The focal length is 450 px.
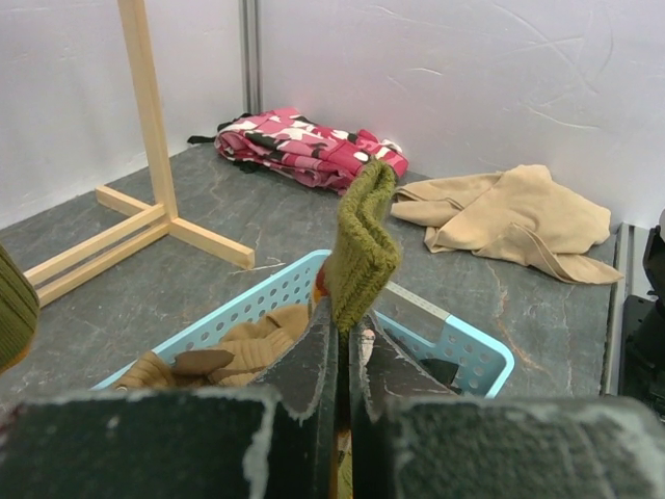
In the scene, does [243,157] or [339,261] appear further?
[243,157]

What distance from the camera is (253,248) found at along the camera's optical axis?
580 mm

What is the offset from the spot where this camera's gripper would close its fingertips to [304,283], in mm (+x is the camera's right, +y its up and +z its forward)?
(-31, -14, 291)

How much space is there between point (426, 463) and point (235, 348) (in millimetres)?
360

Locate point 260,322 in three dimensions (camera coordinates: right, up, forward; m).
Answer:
(-0.064, -0.066, 0.406)

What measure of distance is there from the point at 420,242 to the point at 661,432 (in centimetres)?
59.3

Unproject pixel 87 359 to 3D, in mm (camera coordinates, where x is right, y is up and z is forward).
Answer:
(-228, -102, 426)

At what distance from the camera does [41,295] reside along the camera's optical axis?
0.466 metres

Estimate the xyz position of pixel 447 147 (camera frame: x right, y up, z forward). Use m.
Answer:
(0.203, 0.180, 0.784)

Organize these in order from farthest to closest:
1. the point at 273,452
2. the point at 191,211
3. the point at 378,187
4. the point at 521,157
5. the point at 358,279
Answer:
the point at 521,157 → the point at 191,211 → the point at 378,187 → the point at 358,279 → the point at 273,452

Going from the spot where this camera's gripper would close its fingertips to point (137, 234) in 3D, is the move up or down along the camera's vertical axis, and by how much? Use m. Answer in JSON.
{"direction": "up", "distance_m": 0.038}

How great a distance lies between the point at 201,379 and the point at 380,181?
0.266m

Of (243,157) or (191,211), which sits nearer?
(191,211)

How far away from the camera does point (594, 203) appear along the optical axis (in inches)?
27.61

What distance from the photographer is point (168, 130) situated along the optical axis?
794mm

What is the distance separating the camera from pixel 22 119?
0.588 metres

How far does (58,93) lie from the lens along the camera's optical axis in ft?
2.018

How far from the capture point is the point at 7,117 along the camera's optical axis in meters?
0.574

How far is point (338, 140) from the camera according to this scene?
788 mm

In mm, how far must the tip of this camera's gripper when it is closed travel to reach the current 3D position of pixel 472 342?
248

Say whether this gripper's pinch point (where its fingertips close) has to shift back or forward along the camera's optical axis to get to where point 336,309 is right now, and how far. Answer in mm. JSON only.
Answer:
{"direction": "back", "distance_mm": 28}

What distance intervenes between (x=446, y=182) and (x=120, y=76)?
1.686 feet

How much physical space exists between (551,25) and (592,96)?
0.118 m

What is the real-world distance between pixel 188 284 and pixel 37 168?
29.9cm

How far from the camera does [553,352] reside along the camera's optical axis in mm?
463

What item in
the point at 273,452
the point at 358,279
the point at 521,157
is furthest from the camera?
the point at 521,157

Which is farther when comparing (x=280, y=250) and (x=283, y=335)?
(x=280, y=250)
